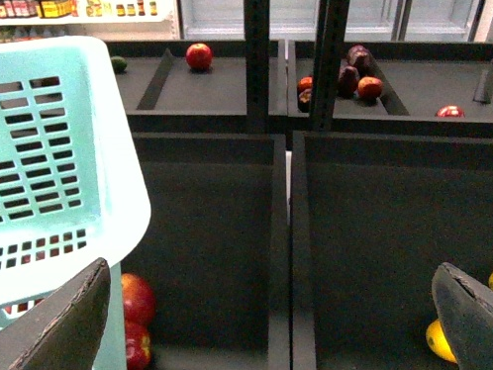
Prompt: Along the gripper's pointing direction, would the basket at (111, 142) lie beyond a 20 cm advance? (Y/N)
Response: N

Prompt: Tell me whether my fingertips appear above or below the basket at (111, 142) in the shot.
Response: below

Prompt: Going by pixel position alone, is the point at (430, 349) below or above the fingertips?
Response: below

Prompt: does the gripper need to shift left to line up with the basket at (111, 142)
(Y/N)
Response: Y

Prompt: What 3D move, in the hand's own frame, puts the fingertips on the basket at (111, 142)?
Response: left 8.5 cm; down 2.6 cm; forward 14.2 cm

